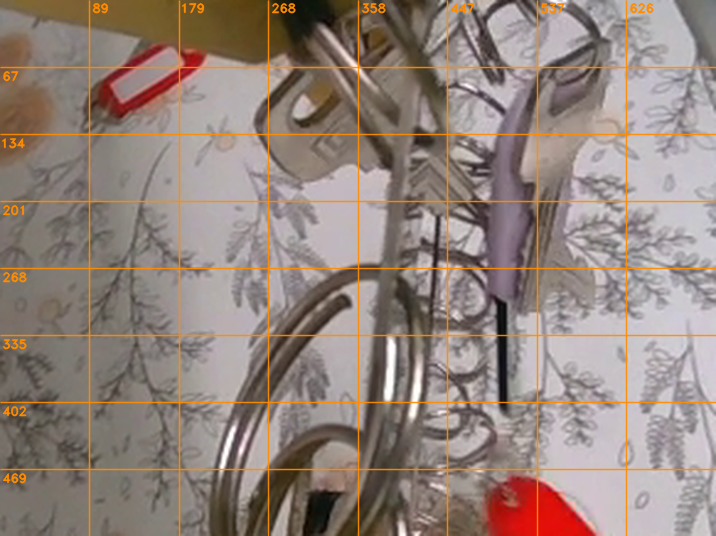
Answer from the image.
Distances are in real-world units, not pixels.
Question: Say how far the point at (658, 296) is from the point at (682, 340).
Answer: 1.5 cm.

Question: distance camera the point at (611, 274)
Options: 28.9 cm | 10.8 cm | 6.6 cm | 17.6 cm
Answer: 28.9 cm

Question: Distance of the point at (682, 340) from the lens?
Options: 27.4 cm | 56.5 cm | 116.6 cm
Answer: 27.4 cm

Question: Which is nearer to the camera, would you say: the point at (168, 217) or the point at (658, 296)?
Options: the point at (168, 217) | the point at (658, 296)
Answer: the point at (658, 296)

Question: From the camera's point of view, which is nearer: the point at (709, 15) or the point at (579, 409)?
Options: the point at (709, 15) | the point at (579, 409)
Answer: the point at (579, 409)

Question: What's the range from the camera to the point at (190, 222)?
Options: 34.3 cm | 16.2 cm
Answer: 34.3 cm

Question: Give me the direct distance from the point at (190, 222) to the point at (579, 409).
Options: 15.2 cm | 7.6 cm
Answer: 15.2 cm

